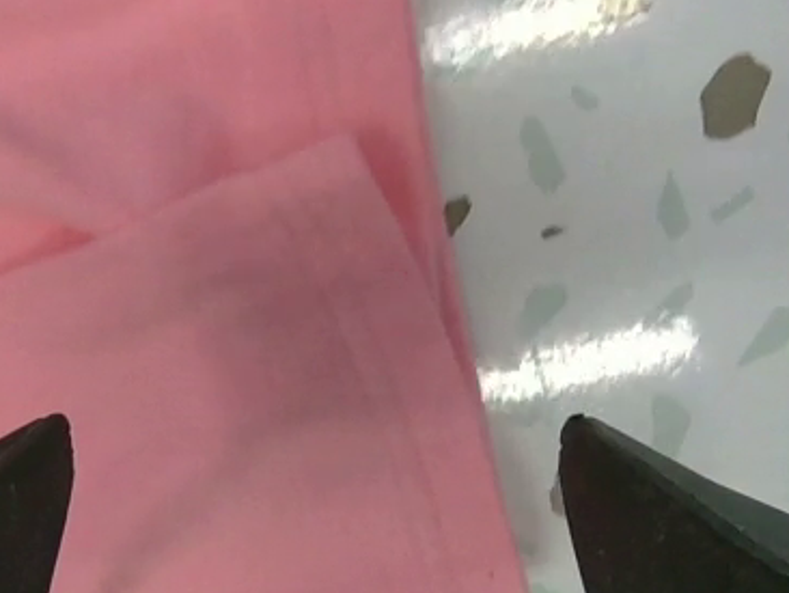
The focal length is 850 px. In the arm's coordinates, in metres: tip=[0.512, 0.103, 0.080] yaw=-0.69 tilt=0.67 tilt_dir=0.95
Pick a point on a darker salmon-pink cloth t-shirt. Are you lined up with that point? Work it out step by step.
Darker salmon-pink cloth t-shirt: pixel (91, 167)
Spot straight below the gripper: (330, 355)
Error right in the image ≈ -0.056 m
Error up in the image ≈ 0.046 m
Image right, in the arm's axes = (cos(yaw), sin(yaw)) = (cos(-0.69), sin(-0.69)) = (0.771, -0.637)
Image up, in the arm's axes = (-sin(yaw), cos(yaw)) = (0.637, 0.771)
Move = error right · image right + error up · image up = -0.056 · (0.771, -0.637) + 0.046 · (0.637, 0.771) = (-0.014, 0.071) m
Target = tip + move = (0.512, 0.103) + (-0.014, 0.071) = (0.498, 0.174) m
Distance to move = √((-0.014)² + 0.071²) = 0.072 m
Lined up (within 0.02 m)? 0.072 ≥ 0.02, so no
